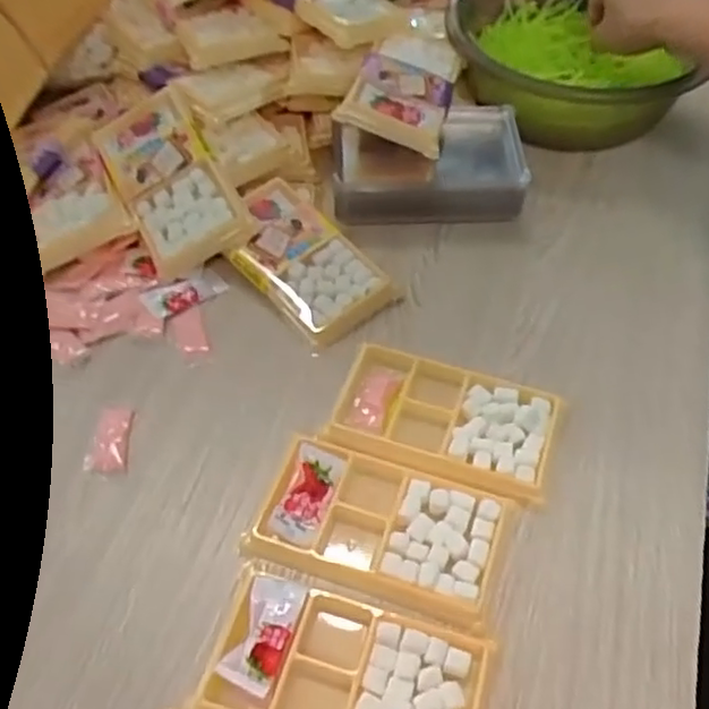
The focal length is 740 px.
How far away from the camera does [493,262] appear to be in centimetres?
54.5

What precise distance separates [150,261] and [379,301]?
0.168 meters

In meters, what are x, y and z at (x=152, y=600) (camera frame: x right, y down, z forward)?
(-0.109, 0.133, 0.397)

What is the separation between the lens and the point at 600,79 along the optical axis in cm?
65.7

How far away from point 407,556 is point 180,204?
0.297m

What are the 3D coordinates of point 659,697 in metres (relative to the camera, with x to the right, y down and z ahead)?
(0.146, 0.164, 0.352)

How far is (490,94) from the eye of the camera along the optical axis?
587mm

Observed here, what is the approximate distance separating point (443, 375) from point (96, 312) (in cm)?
24.0

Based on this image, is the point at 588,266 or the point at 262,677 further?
the point at 588,266

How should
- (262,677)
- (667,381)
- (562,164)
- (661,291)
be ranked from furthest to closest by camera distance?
(562,164)
(661,291)
(667,381)
(262,677)

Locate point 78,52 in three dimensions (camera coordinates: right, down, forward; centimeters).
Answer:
(-24.2, -26.5, 64.6)

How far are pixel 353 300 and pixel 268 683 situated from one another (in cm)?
24.5

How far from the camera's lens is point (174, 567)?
0.410 meters

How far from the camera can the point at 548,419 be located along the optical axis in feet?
1.448

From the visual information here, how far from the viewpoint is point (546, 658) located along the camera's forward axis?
0.361 metres

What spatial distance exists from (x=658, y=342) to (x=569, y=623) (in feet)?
0.696

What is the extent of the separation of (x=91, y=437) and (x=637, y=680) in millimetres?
331

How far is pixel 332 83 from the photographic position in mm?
557

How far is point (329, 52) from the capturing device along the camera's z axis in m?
0.581

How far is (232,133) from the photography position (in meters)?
0.564

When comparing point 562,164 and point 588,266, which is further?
point 562,164

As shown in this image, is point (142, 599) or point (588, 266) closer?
point (142, 599)

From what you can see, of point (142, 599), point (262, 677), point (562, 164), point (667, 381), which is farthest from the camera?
point (562, 164)
